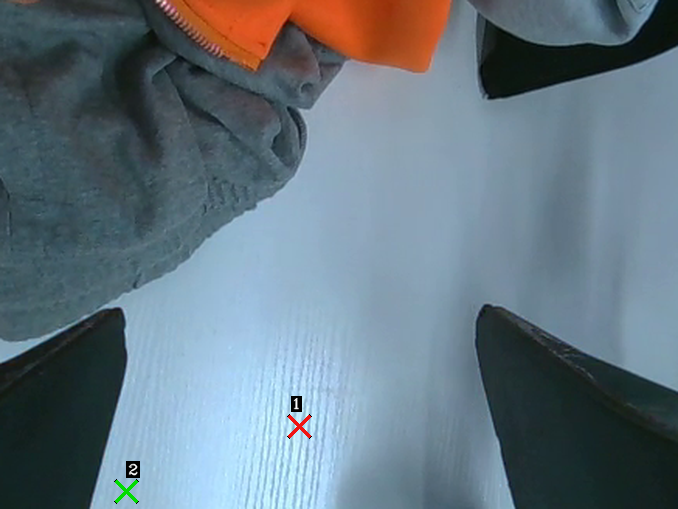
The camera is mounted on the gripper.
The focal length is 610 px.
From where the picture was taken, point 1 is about 34.1 centimetres away.
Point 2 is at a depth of 29.7 centimetres.
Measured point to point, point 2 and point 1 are 9.7 centimetres apart.
